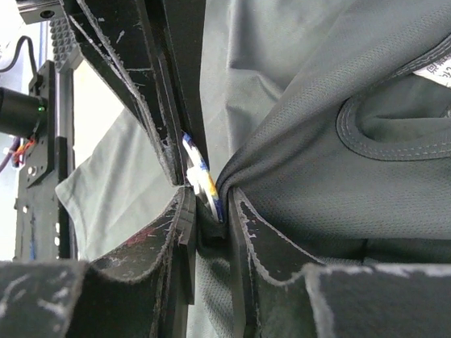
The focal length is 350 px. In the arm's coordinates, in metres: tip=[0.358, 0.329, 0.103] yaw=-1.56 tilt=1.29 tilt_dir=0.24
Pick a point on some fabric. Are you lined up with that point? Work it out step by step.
Fabric: at (390, 180)
Where the gripper would land if lowered straight down: (302, 217)
Offset right in the picture ~ 0.062 m
Offset up in the picture ~ 0.003 m
Picture right, in the arm's axes = (cos(yaw), sin(yaw)) = (cos(-1.56), sin(-1.56)) = (0.011, -1.000)
Picture up, in the arm's axes = (-sin(yaw), cos(yaw)) = (1.000, 0.011)
Move = offset right * picture right + offset up * picture up = 0.062 * (0.011, -1.000) + 0.003 * (1.000, 0.011) = (0.004, -0.062) m
Goal = tip + move = (0.358, 0.329) + (0.004, -0.062) = (0.362, 0.267) m
Length of the move = sqrt(0.004**2 + (-0.062)**2) = 0.062 m
Lined up (within 0.02 m)? 0.062 >= 0.02, so no
